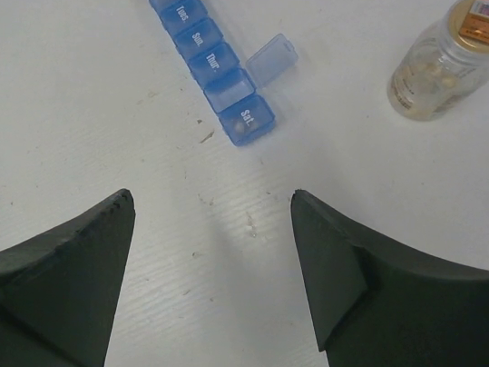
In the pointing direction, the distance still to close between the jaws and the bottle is 9 centimetres.
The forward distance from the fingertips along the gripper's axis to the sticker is 10 centimetres.
